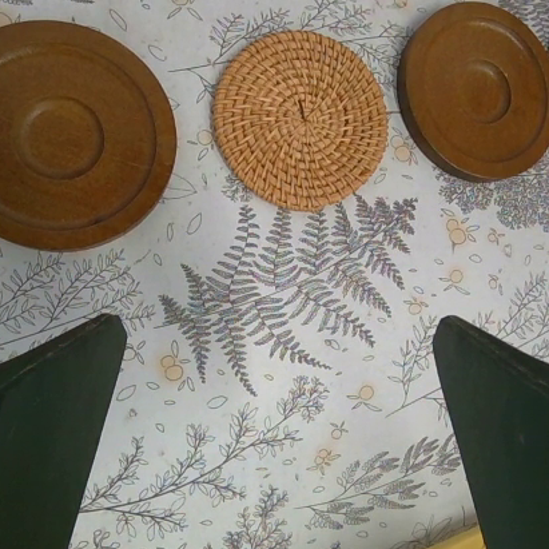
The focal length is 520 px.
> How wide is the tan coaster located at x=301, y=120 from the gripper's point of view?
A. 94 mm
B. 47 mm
A.
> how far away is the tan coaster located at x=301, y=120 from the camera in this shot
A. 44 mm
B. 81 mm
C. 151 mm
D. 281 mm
D.
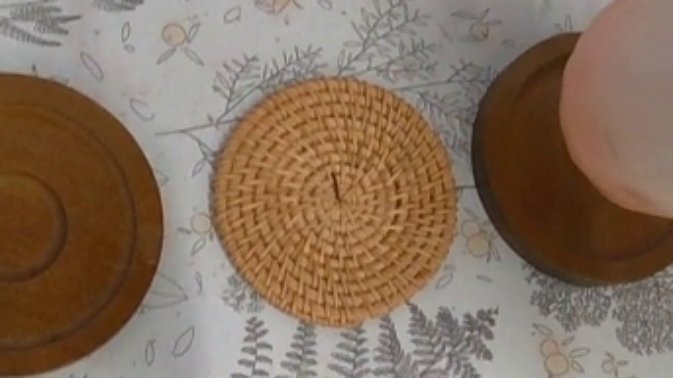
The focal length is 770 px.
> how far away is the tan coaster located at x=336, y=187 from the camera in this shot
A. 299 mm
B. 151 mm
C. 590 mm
A.
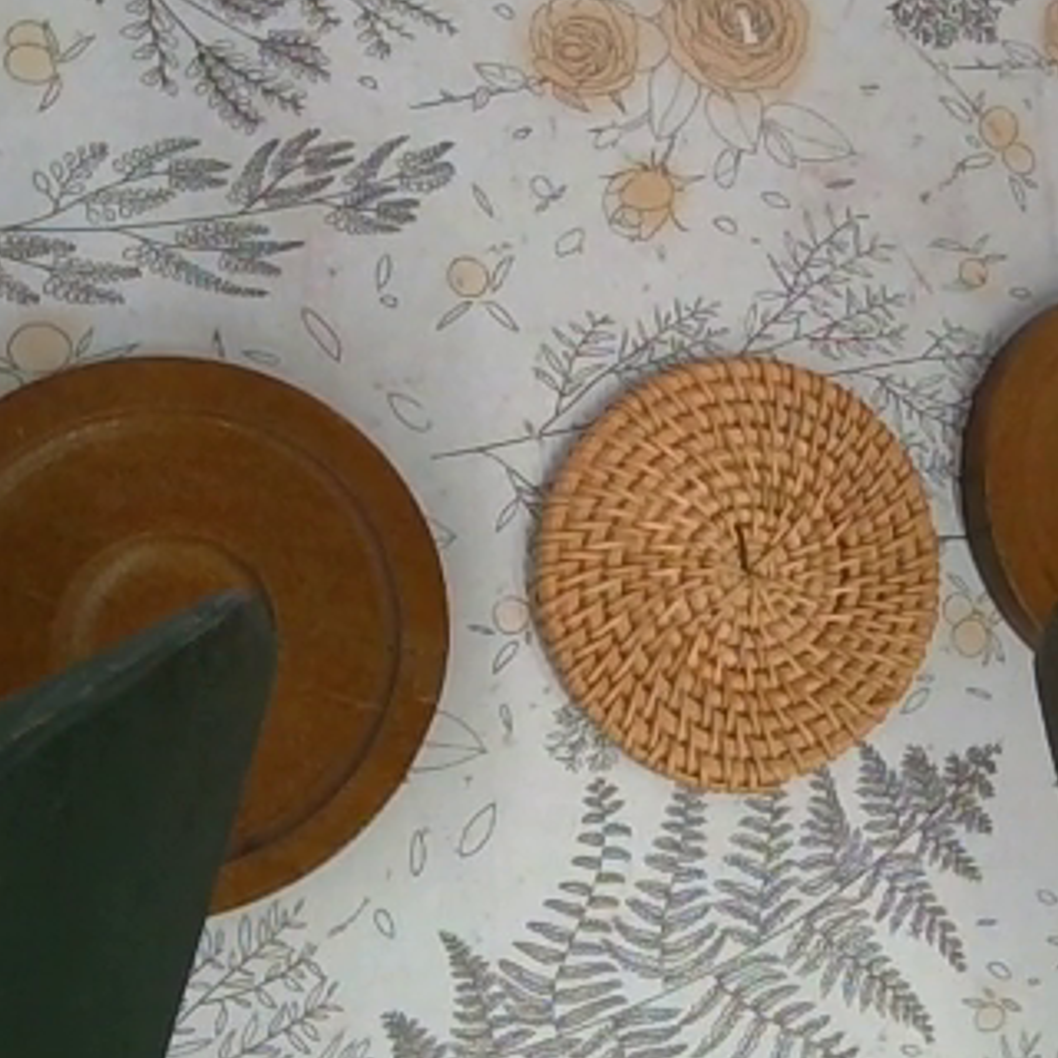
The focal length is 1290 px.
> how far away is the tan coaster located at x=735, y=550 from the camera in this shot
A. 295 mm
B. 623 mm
A.
